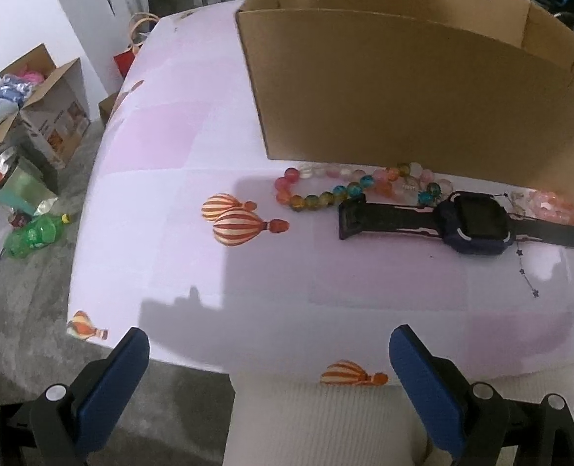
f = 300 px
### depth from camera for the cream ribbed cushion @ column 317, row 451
approx. 136 millimetres

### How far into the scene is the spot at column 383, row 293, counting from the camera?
approx. 162 millimetres

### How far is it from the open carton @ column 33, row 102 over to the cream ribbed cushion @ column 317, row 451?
approx. 1196 millimetres

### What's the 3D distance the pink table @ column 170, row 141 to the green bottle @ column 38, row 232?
approx. 875 millimetres

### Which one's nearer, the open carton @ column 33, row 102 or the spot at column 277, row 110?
the spot at column 277, row 110

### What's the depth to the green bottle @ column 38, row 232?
approx. 744 millimetres

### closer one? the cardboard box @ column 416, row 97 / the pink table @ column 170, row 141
the cardboard box

